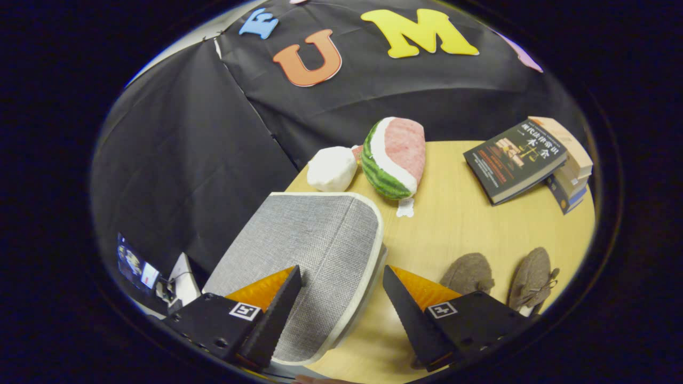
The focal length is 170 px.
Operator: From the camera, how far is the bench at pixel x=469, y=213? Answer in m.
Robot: Somewhere near 0.282 m.
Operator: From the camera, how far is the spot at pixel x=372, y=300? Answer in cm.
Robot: It's about 23.7 cm away.
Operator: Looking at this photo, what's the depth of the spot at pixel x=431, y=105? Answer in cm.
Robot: Close to 47.7 cm.
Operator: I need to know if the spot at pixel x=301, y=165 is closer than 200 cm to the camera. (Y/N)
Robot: Y
